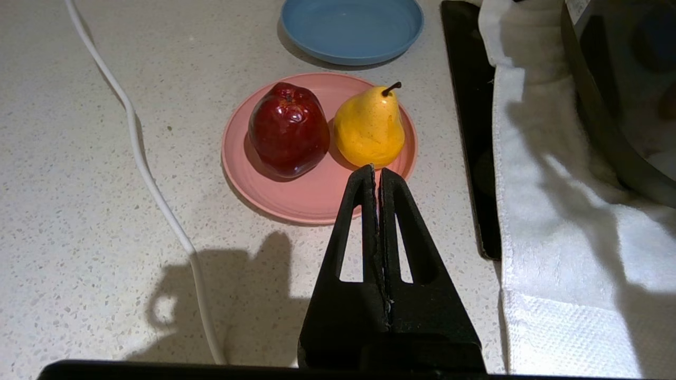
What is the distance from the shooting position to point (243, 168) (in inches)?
13.57

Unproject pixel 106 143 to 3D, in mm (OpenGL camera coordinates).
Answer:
(-253, 56, -370)

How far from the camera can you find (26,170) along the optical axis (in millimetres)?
348

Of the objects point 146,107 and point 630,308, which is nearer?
point 630,308

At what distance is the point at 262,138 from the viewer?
29.5 cm

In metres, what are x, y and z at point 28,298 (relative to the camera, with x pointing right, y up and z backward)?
(-0.257, -0.086, -0.281)

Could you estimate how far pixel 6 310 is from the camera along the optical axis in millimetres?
276

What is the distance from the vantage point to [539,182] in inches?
14.07

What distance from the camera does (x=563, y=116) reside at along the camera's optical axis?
15.86 inches

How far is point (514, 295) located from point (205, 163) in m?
0.321

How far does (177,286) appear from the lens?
0.291 m

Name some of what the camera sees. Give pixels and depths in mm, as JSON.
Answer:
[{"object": "pink plate", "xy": [311, 195], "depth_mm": 339}]

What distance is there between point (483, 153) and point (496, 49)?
7.43 inches

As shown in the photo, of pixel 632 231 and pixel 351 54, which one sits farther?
pixel 351 54

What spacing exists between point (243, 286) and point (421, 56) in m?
0.381

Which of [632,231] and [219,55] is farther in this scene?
[219,55]

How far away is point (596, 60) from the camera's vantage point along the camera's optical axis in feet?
1.104

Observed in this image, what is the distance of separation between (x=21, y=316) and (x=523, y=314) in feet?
1.345
